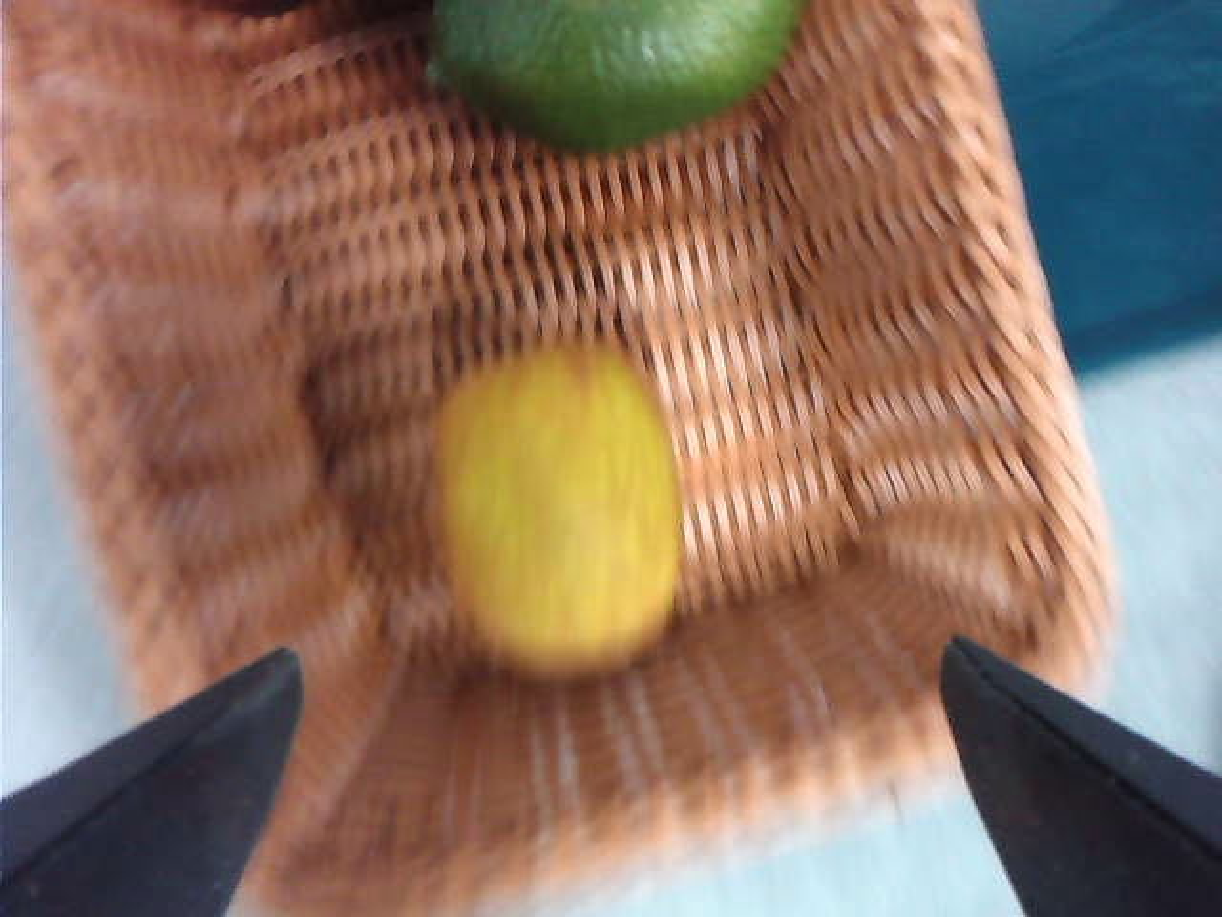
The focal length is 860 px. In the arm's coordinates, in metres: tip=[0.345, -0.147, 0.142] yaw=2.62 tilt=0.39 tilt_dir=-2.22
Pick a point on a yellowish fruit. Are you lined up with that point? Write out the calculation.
Yellowish fruit: pixel (558, 505)
Going straight down, the gripper lands at: (615, 606)
Offset right in the image ≈ -0.012 m
Offset up in the image ≈ 0.022 m
Image right, in the arm's axes = (cos(yaw), sin(yaw)) = (cos(2.62), sin(2.62)) = (-0.867, 0.498)
Image up, in the arm's axes = (-sin(yaw), cos(yaw)) = (-0.498, -0.867)
Move = offset right × image right + offset up × image up = -0.012 × (-0.867, 0.498) + 0.022 × (-0.498, -0.867) = (-0.001, -0.025) m
Target = tip + move = (0.345, -0.147) + (-0.001, -0.025) = (0.344, -0.172) m
Length of the move = √((-0.001)² + (-0.025)²) = 0.025 m
Lined up (within 0.02 m)? 0.025 ≥ 0.02, so no
